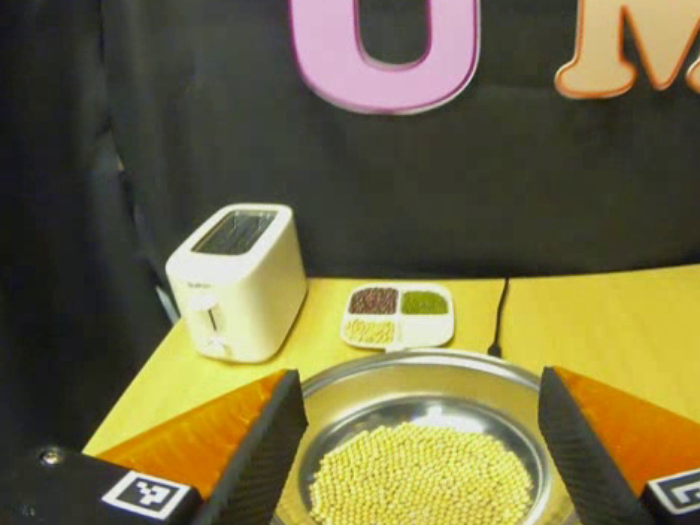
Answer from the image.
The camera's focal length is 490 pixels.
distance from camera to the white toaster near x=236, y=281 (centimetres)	54.4
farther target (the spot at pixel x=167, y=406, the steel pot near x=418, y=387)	spot at pixel x=167, y=406
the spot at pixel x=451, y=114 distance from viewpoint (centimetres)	60.4
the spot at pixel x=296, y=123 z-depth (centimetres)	66.7
